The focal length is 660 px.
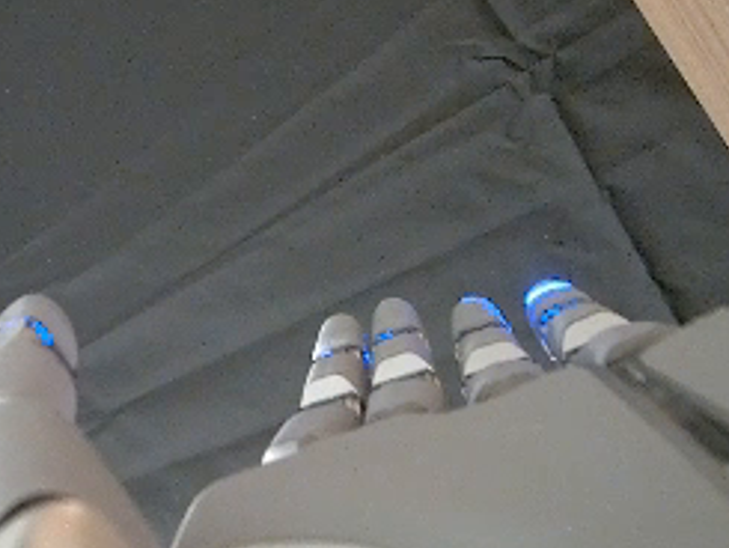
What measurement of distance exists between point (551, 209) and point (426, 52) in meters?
0.178

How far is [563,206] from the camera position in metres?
0.618

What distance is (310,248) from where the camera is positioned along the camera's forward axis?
0.687 meters

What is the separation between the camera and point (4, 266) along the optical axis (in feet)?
2.653

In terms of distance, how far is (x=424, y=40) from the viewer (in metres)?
0.655

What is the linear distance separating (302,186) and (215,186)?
0.106 metres

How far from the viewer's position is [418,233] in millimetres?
656

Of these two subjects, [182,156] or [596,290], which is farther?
[182,156]

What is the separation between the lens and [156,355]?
729mm

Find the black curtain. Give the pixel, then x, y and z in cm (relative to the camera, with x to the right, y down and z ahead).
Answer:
(302, 67), at (-7.1, -20.3, 69.8)

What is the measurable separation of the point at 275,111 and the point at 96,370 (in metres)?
0.353

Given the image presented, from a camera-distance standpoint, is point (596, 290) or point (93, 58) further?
point (93, 58)

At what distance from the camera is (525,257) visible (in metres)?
0.629

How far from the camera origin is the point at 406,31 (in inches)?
26.00

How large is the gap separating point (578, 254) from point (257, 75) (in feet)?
1.188

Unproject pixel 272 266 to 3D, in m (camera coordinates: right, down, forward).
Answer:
(-0.102, -0.008, 0.699)

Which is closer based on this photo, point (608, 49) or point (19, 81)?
point (608, 49)

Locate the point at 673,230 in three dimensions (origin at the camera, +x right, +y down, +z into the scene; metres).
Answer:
(0.237, -0.034, 0.596)
